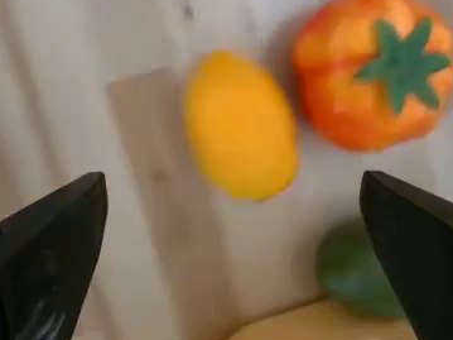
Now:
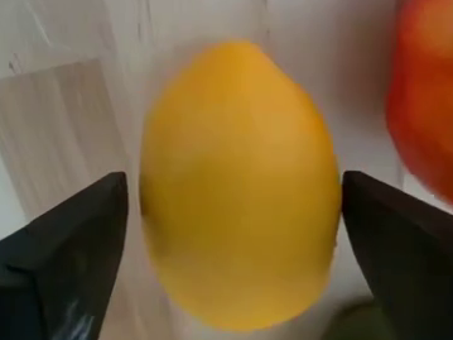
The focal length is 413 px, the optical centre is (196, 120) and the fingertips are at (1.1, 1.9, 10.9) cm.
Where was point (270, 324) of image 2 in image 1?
[268, 192]
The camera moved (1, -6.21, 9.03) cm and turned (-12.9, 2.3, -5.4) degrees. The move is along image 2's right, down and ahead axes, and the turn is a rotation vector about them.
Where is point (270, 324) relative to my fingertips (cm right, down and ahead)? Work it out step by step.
Match in image 1: (268, 192)
Lens distortion: small
Without the rotation = (268, 192) rotated by (12.9, -2.3, 5.4) degrees = (247, 104)
Disparity in y = 104 − 324 = -220 px
Pixels from centre = 104 − 120 = -16 px
Depth = (focal length × move down − pixels from centre × move ahead) ÷ disparity = (413 × (-6.21) − (-16) × 9.03) ÷ (-220) = (-2564.73 − (-144.48)) ÷ (-220) = -2420.25 ÷ (-220) = 11.0 cm
Right of the camera = (x − centre x) × depth ÷ focal length = (270 − 196) × 11.0 ÷ 413 = 2.0 cm
Down from the camera = (y − centre y) × depth ÷ focal length = (324 − 120) × 11.0 ÷ 413 = 5.4 cm
From the fingertips = (right, down, depth) − fingertips = (2.0, 5.4, 11.0) − (1.1, 1.9, 10.9) = (0.9, 3.5, 0.1) cm
Between the fingers? no
